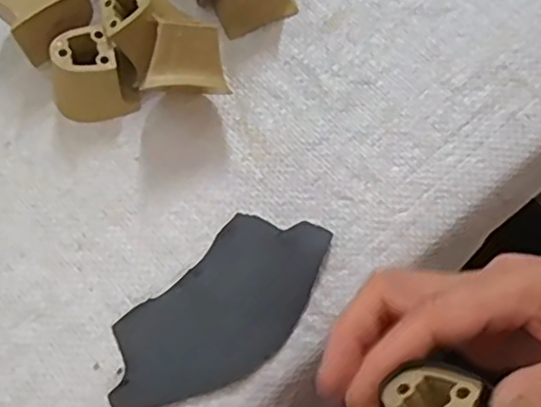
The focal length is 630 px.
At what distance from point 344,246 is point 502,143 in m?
0.103

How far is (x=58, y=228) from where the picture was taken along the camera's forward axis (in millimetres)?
336

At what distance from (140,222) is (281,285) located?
8.2cm

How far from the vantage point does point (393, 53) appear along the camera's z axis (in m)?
0.356

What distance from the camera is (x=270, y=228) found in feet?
1.057

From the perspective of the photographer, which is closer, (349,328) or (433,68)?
(349,328)

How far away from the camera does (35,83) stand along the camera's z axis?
36.4 cm

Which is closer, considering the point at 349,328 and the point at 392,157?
the point at 349,328

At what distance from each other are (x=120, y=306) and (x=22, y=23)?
0.519 ft

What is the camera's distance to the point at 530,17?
0.358 metres

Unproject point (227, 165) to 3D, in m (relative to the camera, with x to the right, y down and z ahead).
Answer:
(-0.023, -0.020, 0.341)

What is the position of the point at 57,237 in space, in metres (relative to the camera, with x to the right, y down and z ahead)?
(-0.112, 0.018, 0.334)

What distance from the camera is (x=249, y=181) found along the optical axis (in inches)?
13.28

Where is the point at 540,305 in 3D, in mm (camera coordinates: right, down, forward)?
(91, 34, 211)

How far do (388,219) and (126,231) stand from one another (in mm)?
137

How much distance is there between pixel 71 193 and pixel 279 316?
0.131 metres

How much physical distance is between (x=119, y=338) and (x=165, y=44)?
14.6 cm

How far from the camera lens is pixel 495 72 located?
349 mm

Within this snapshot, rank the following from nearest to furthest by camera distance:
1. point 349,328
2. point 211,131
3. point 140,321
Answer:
point 349,328
point 140,321
point 211,131

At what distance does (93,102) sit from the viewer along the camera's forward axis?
346mm

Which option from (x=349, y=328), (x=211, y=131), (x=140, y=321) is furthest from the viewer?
(x=211, y=131)

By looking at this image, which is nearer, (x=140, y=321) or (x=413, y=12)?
(x=140, y=321)

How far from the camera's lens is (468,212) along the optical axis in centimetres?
32.8
